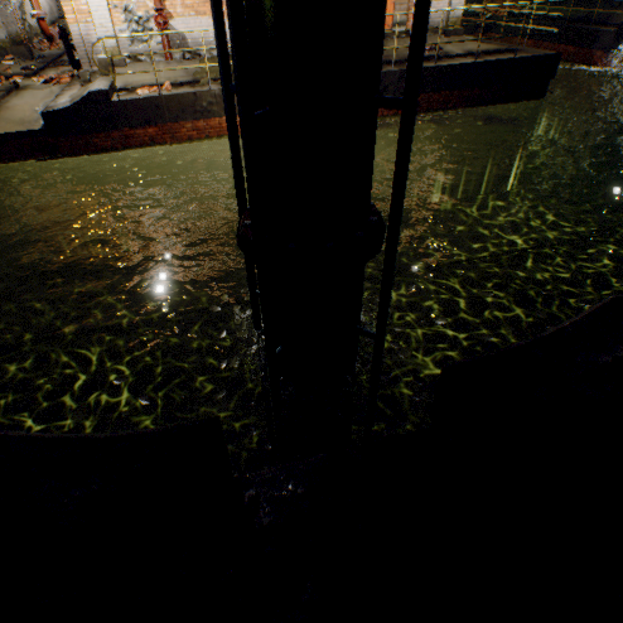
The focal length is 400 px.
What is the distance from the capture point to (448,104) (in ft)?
39.0

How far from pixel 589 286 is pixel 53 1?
30009mm

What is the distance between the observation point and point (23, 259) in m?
11.2

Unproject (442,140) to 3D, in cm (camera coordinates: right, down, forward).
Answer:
(406, -540, 1260)

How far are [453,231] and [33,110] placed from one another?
42.2 ft

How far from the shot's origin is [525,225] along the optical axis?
1407 centimetres

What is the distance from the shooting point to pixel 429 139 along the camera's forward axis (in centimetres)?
1245

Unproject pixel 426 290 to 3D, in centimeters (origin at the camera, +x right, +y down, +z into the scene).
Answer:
(334, -66, 1205)

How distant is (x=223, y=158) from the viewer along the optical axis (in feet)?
36.1

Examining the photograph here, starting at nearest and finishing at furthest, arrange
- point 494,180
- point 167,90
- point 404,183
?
point 404,183
point 167,90
point 494,180

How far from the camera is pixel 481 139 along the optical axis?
12966 mm

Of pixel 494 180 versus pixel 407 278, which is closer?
pixel 407 278

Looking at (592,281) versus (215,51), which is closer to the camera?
(215,51)

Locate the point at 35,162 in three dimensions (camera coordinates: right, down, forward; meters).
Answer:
(-6.99, -3.80, 9.54)

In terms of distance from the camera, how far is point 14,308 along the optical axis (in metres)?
10.9

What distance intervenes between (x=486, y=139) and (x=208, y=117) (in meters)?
8.80

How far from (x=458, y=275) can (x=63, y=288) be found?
1174 cm

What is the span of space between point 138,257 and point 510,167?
41.8 ft

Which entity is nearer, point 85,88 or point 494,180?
point 85,88

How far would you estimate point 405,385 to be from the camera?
9.36 meters

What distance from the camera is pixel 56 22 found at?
66.7 feet

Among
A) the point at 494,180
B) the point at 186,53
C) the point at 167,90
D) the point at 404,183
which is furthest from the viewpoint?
the point at 494,180

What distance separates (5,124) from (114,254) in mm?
4195
